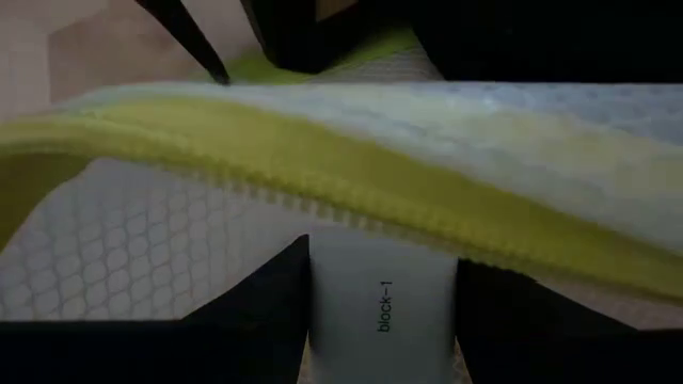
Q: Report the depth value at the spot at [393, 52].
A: 156mm.
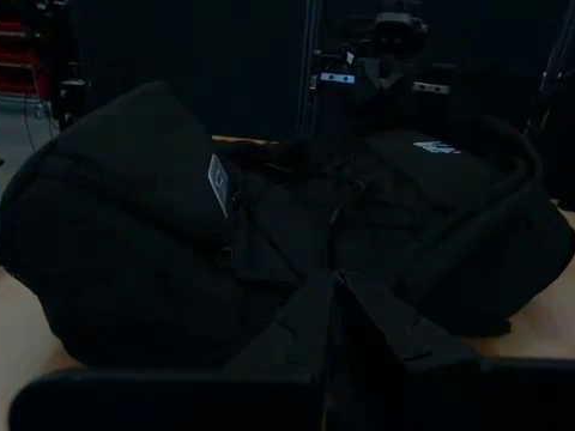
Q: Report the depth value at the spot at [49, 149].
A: 235mm.
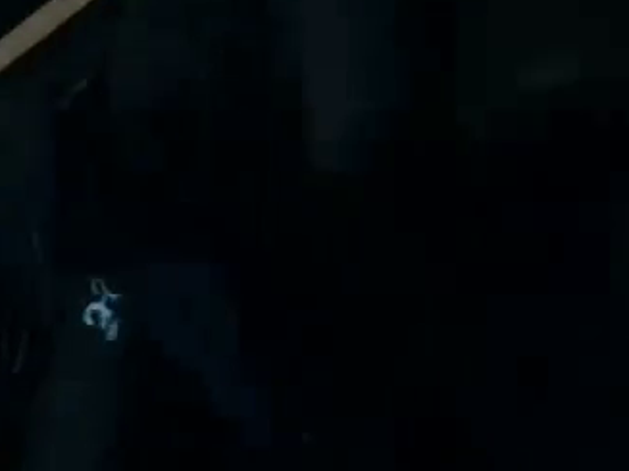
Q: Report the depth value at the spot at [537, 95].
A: 71mm.
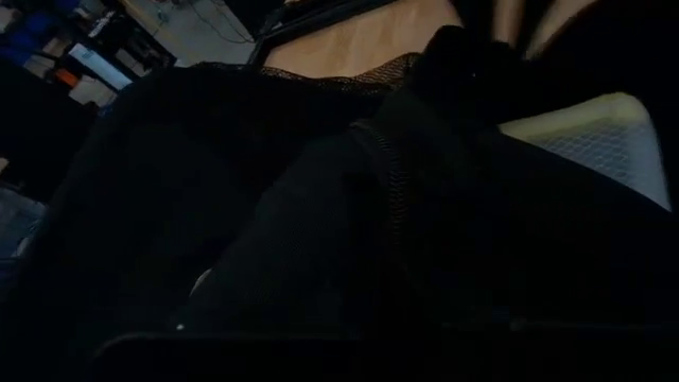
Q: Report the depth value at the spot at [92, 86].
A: 3359mm.
